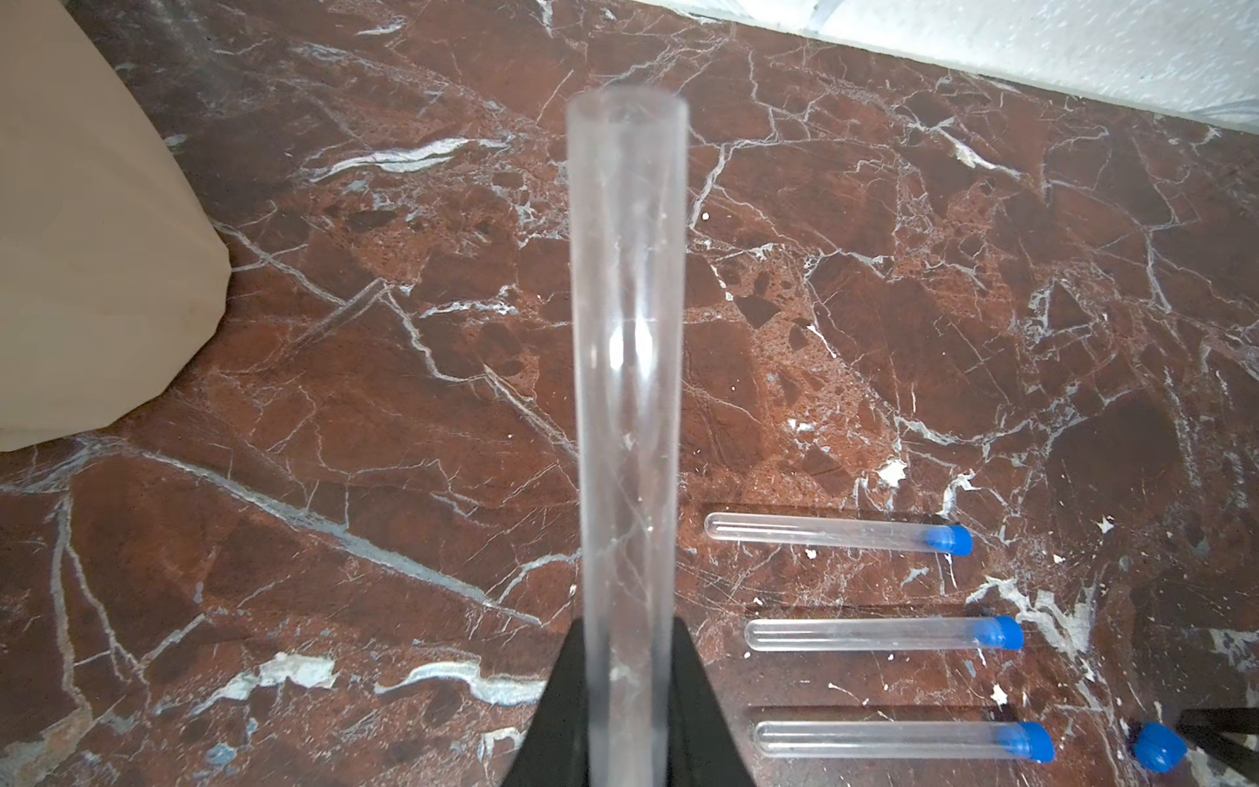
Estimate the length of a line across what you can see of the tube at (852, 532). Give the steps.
True span ≈ 16.0 cm
Opposite edges: (706, 523), (972, 541)
Apparent span = √((972 - 706)² + (541 - 523)²) = 267 px
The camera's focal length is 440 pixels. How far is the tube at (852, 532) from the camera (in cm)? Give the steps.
Distance from the camera = focal length · true span / apparent span = 440 · 16.0 / 267 = 26.4 cm
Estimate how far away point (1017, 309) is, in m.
0.343
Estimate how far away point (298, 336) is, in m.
0.244
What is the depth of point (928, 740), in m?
0.236
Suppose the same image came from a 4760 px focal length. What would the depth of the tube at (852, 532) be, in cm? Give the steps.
Distance from the camera = focal length · true span / apparent span = 4760 · 16.0 / 267 = 285.2 cm
